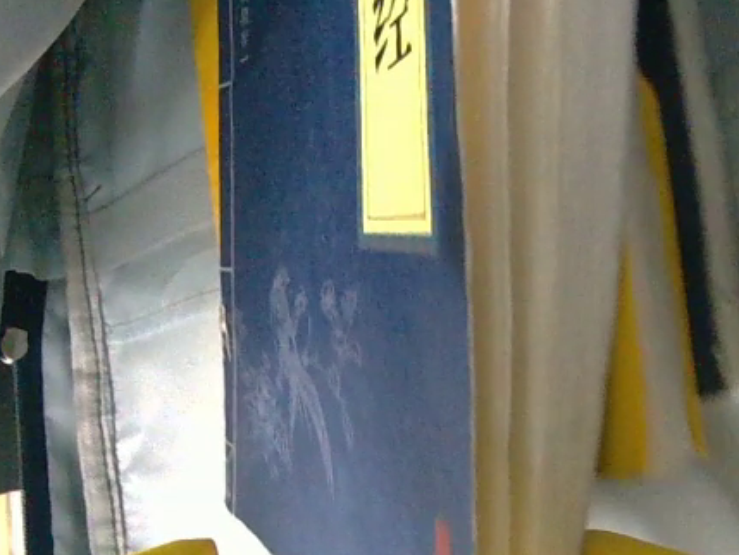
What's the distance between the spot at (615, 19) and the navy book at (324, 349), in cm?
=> 7.2 centimeters
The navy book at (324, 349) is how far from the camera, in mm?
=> 121 millimeters
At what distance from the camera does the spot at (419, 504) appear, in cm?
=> 9.1 centimeters
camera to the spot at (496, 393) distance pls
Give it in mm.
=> 77 millimeters
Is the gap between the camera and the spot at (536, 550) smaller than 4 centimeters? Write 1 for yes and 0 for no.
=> 0
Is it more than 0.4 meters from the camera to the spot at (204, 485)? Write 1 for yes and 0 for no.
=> 0
